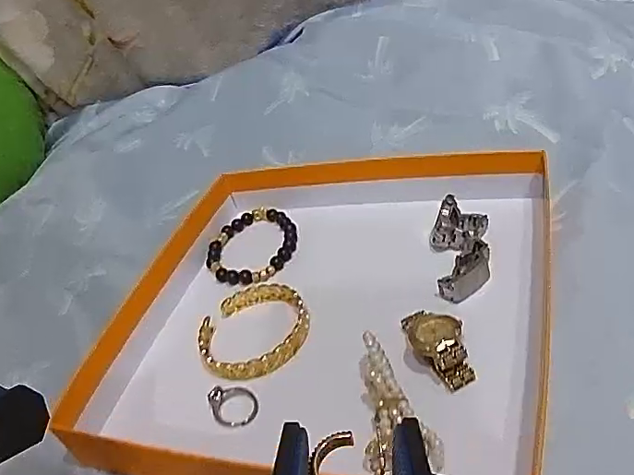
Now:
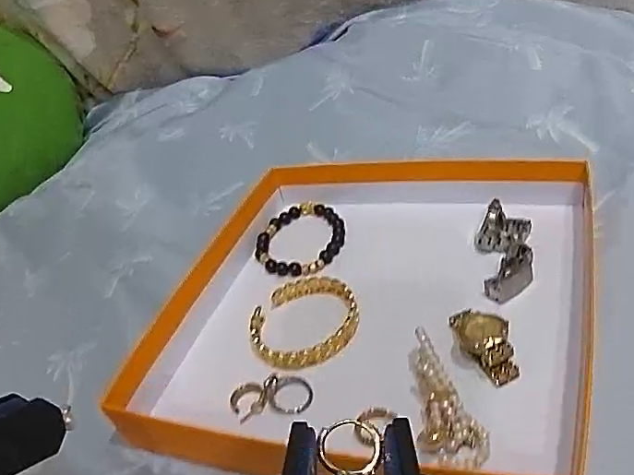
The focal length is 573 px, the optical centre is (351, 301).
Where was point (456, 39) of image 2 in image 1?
[411, 34]
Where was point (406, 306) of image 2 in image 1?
[356, 310]
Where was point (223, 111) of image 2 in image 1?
[180, 119]
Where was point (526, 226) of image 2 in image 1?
[482, 221]
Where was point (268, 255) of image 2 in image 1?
[219, 264]
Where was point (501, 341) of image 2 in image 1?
[454, 343]
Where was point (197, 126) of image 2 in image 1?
[154, 136]
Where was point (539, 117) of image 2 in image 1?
[496, 109]
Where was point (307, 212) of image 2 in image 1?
[259, 218]
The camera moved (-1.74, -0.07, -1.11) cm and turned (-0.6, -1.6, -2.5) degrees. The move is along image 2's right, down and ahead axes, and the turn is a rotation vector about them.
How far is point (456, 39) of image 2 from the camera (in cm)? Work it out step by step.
Match in image 1: (411, 34)
Lens distortion: too large to triangulate
Depth by eye ≈ 43.8 cm
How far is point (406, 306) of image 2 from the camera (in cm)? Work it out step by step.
Match in image 1: (356, 310)
Lens distortion: small
Corrected for the turn = (356, 310) rotated by (0.6, 1.6, 2.5) degrees = (372, 305)
Shift in x = 372 - 406 = -34 px
Pixels from centre = 372 - 351 = 21 px
Depth = (focal length · move right - pixels from centre · move ahead) / shift = (573 · (-1.74) - 21 · (-1.11)) / (-34) = (-997.02 - (-23.31)) / (-34) = -973.71 / (-34) = 28.6 cm
